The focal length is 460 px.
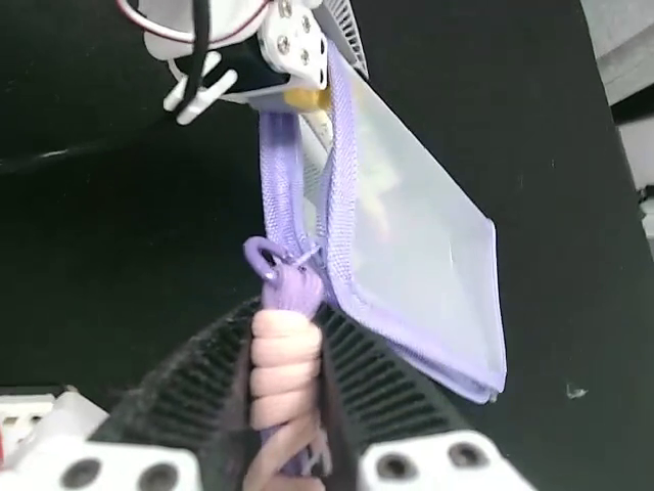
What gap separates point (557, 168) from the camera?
14.65 inches

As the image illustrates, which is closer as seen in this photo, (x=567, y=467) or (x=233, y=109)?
(x=233, y=109)

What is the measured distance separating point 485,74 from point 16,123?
0.962 ft

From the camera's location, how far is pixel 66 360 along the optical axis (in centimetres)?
21.2

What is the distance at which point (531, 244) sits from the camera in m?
0.357

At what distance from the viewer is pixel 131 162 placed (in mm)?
229

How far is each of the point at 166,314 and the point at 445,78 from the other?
0.778ft

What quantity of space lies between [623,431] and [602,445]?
32 millimetres

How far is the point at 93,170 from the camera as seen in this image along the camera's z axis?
222 millimetres

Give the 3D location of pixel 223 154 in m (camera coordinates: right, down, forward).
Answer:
(-0.060, -0.049, 0.250)

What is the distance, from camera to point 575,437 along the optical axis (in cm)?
36.8

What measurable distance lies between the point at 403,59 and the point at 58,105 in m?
0.204

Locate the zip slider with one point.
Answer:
(268,256)

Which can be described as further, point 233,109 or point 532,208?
point 532,208

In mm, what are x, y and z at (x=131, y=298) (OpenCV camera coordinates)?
(-99, 25, 226)

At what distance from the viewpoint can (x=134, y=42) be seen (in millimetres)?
234

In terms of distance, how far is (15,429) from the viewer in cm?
19.4
